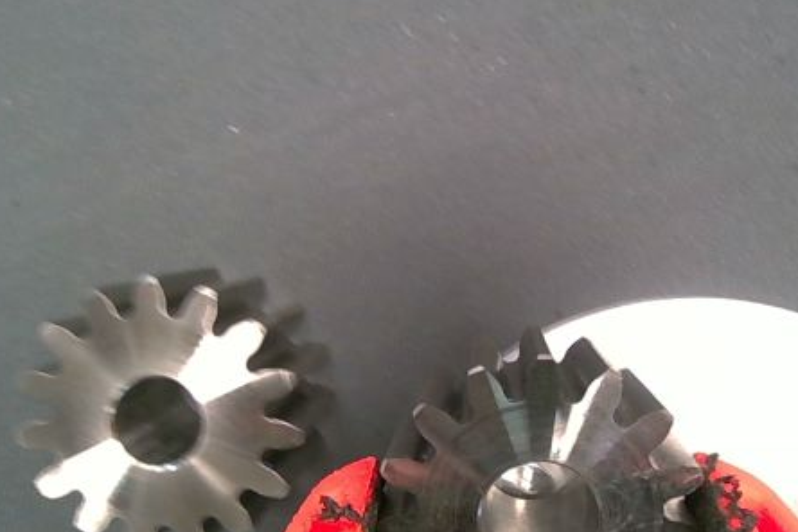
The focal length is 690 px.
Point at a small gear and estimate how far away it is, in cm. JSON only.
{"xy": [160, 432], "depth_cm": 12.7}
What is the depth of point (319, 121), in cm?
14.2
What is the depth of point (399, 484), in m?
0.087
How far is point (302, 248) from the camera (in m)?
0.145
